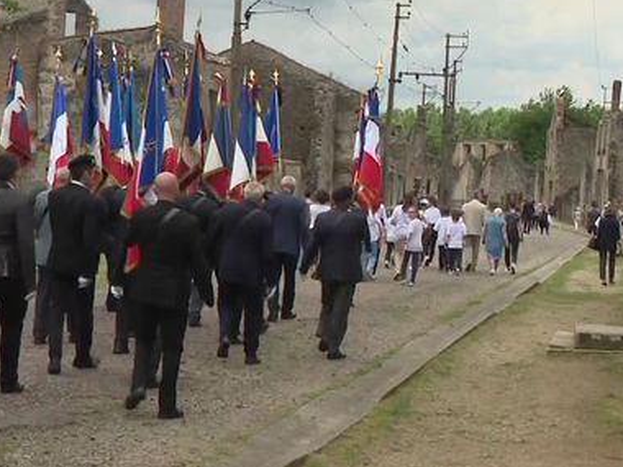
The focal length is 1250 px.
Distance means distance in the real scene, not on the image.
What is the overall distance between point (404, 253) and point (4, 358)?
15.9 meters

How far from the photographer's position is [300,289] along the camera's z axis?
22.3m

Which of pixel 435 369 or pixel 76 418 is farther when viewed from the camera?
pixel 435 369

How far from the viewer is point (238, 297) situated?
13.0 meters

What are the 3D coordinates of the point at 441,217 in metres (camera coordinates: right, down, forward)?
(3.11, -0.39, 30.05)

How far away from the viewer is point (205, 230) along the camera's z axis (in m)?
13.5

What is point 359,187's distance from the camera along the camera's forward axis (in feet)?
72.7

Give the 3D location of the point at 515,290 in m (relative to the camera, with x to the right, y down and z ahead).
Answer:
(3.95, 1.11, 24.43)

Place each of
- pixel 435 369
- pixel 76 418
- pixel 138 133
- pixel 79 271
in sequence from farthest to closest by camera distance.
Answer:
1. pixel 138 133
2. pixel 435 369
3. pixel 79 271
4. pixel 76 418

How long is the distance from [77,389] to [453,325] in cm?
825

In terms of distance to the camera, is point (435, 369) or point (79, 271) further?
point (435, 369)

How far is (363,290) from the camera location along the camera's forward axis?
22884 mm

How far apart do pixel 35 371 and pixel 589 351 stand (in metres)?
7.39

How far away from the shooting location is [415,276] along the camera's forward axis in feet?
81.7

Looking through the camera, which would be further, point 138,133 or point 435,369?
point 138,133

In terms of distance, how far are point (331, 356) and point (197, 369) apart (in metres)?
2.00

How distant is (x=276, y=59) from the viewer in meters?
58.7

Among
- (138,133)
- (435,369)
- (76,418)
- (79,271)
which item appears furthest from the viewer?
(138,133)

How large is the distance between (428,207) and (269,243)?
1803 centimetres

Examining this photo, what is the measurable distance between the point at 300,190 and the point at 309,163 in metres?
1.99

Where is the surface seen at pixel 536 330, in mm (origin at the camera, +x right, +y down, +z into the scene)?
(3271, 1403, 18354)

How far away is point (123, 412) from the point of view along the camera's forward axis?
9620mm

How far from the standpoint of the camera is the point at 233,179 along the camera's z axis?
55.1 ft
